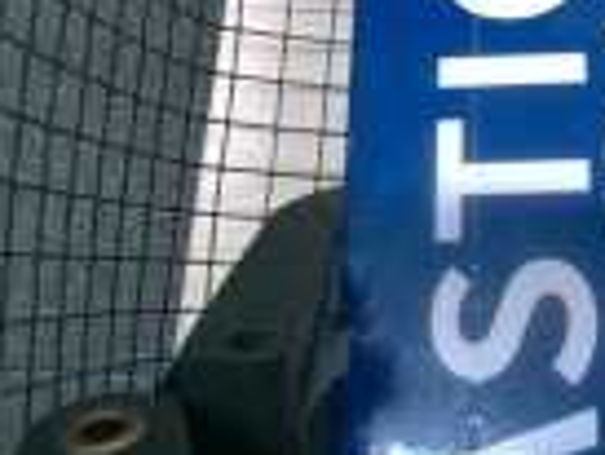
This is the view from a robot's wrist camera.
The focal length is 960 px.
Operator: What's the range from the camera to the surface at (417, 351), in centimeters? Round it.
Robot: 8 centimeters
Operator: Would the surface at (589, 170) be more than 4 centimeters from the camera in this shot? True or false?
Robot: True
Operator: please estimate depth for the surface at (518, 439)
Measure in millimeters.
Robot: 80 millimeters
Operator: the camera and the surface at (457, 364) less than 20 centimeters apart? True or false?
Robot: True
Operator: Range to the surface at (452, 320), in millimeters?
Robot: 84 millimeters
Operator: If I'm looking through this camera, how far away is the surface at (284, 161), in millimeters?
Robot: 307 millimeters
